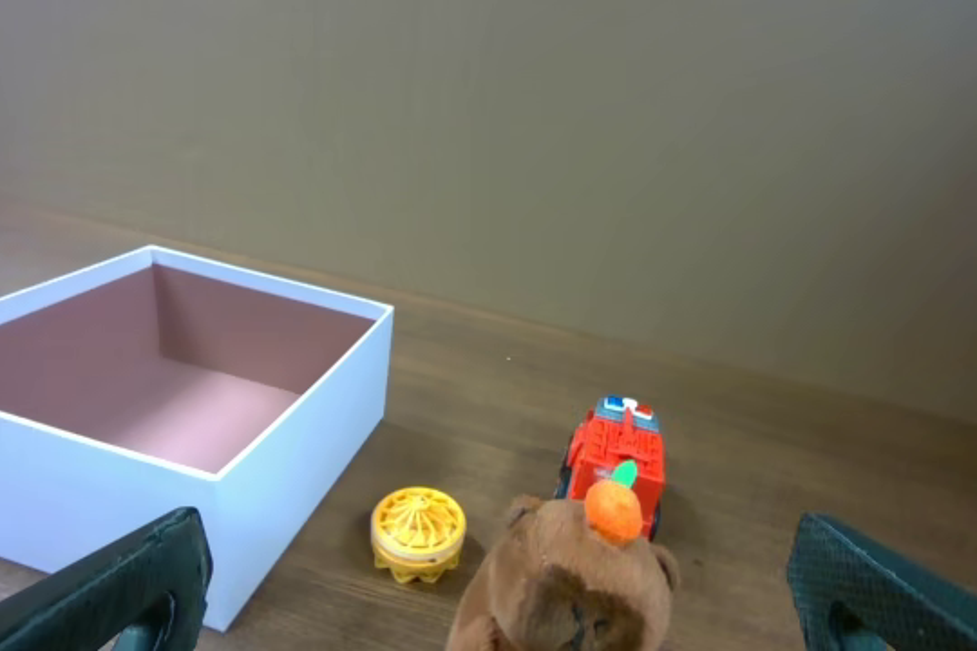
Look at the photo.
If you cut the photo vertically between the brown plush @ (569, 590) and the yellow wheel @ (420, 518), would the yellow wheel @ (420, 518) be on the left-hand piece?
yes
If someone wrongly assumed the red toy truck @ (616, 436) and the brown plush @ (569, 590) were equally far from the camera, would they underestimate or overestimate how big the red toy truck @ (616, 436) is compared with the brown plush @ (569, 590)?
underestimate
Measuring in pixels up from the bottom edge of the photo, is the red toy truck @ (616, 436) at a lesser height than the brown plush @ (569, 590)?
no
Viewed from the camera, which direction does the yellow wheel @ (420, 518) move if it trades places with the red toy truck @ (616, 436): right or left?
right
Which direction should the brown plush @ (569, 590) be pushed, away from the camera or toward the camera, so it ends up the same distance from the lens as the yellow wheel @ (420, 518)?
away from the camera
